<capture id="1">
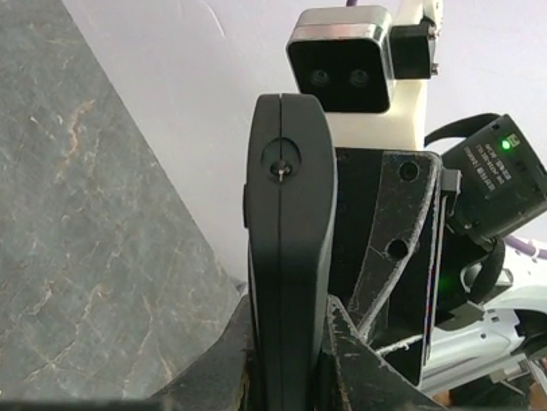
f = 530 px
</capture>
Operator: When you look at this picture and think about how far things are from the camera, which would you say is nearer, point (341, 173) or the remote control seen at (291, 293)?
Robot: The remote control seen at (291, 293).
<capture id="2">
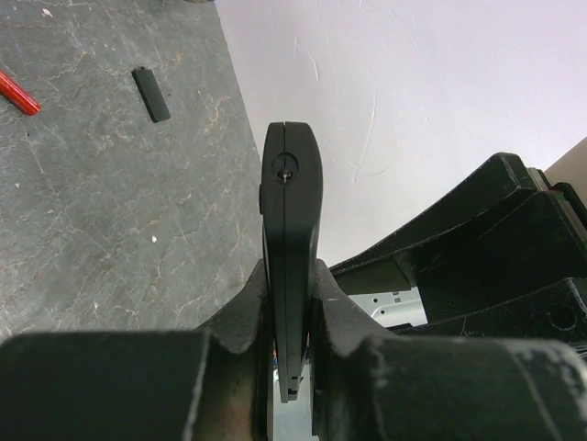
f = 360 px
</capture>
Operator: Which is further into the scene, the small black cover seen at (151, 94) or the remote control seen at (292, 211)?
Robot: The small black cover.
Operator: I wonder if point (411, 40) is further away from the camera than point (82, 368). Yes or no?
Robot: Yes.
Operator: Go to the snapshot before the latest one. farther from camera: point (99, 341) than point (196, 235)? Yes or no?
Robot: No.
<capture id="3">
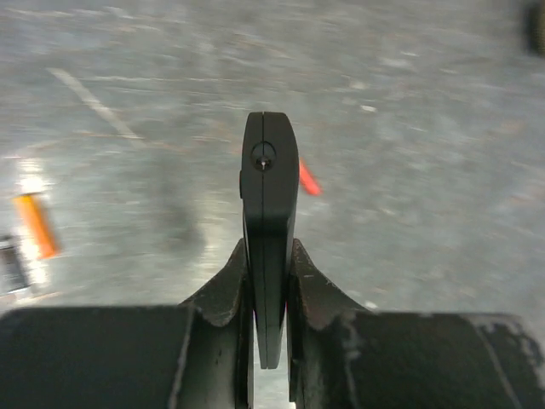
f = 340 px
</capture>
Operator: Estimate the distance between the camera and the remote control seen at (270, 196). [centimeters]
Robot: Approximately 7.6 cm.
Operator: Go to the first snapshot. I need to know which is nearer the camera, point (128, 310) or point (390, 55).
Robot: Point (390, 55).
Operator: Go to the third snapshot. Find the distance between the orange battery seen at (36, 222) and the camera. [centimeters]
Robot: Approximately 21.4 cm.
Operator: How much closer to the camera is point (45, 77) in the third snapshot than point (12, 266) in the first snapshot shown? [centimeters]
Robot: 20.0 cm.
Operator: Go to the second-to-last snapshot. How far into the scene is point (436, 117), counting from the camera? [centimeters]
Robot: Approximately 75.9 cm.
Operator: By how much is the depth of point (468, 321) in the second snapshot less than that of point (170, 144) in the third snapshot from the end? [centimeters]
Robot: 65.4 cm.
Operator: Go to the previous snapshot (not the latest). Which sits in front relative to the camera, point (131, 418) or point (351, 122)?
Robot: Point (131, 418).
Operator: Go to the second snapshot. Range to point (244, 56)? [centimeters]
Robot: Approximately 77.6 cm.
